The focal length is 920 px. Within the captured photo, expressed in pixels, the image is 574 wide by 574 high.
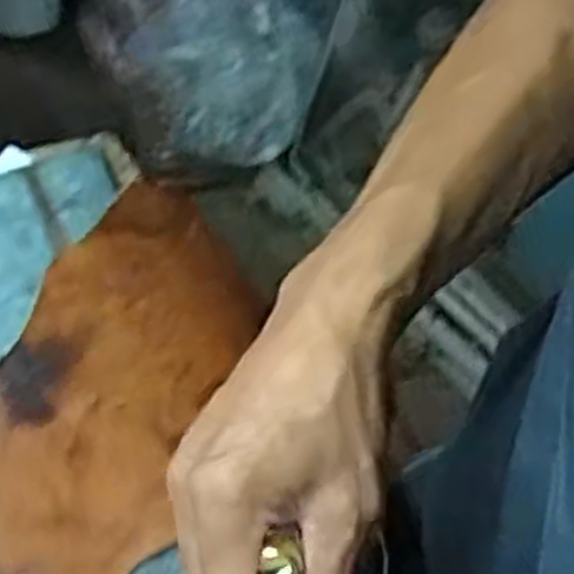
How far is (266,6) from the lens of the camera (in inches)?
69.48

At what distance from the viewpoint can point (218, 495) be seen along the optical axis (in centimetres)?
31.1

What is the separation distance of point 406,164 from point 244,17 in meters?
1.470

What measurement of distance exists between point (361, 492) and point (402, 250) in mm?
91

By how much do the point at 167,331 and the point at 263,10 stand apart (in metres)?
1.345

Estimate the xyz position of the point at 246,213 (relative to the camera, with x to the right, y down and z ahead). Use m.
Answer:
(-0.087, -0.145, 1.936)

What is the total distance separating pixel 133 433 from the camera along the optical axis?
1.562 ft

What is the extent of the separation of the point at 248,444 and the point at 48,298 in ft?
0.793

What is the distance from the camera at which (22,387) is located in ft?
1.607

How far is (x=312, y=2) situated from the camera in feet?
5.924

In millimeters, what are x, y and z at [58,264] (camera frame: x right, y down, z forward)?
(-135, -13, 538)

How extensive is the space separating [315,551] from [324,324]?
0.270ft

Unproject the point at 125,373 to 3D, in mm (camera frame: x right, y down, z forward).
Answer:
(-89, 47, 498)

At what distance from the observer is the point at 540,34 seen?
0.400m

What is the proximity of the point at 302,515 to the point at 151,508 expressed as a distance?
146 mm

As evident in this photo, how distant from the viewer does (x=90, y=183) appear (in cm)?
59.0

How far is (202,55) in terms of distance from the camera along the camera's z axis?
1.799m

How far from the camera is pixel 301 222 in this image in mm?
1972
